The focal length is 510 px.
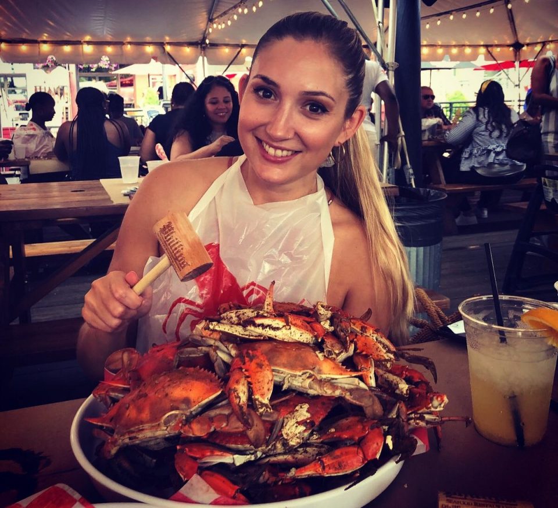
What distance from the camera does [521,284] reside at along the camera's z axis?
3945mm

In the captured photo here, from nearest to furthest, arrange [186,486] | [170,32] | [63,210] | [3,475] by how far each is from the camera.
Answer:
[186,486] → [3,475] → [63,210] → [170,32]

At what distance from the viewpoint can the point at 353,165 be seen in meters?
1.56

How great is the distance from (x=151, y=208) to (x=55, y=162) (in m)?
5.32

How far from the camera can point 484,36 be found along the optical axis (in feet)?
37.3

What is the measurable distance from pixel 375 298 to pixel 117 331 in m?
0.70

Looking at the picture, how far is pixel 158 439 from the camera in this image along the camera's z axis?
0.65 metres

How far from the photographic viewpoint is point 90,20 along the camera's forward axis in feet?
29.5

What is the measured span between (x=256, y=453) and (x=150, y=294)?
47 centimetres

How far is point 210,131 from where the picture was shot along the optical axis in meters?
4.39

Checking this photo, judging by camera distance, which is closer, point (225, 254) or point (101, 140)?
point (225, 254)

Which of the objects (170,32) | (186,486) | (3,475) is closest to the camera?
(186,486)

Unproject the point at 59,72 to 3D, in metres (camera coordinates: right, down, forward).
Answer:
(-7.92, -6.54, 18.38)

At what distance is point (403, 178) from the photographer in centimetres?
487

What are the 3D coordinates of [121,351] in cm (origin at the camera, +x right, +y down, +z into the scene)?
(-26, 16, 83)

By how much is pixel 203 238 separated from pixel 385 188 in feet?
6.17

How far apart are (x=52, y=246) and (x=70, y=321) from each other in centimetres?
173

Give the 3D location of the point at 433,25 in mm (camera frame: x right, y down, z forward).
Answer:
(3249, -4791, 10680)

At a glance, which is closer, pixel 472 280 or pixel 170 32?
pixel 472 280

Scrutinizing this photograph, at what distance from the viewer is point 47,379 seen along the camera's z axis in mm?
3010

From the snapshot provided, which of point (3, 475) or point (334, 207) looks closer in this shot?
point (3, 475)

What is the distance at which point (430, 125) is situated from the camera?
8750 millimetres

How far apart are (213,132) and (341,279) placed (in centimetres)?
324
